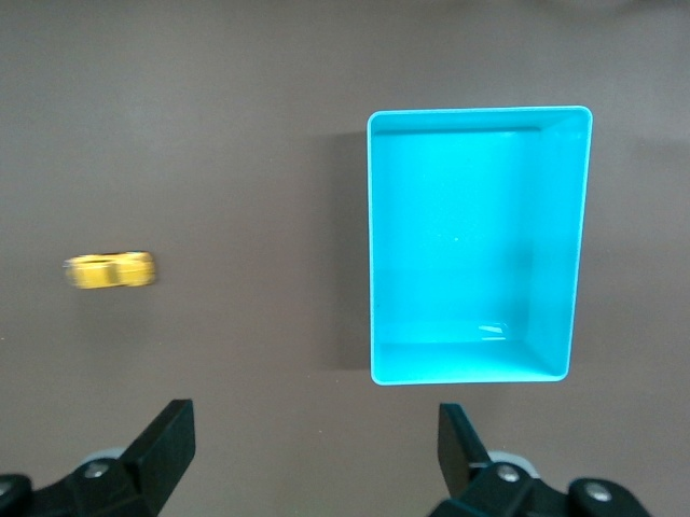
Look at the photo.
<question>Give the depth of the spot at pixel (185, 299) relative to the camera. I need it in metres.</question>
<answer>About 0.59 metres.</answer>
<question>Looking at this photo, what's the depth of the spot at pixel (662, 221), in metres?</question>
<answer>About 0.55 metres from the camera.</answer>
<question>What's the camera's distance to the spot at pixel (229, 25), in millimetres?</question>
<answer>514 millimetres, roughly.</answer>
